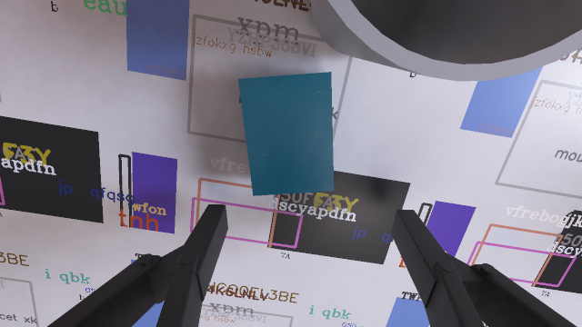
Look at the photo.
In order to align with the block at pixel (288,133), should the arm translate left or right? left
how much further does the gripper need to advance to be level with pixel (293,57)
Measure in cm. 3.3 centimetres
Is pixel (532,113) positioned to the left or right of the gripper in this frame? right
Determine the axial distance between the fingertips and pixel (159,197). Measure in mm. 19 millimetres
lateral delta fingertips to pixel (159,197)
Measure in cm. left by 8.8 centimetres
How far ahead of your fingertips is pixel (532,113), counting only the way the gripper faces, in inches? 1.2 inches
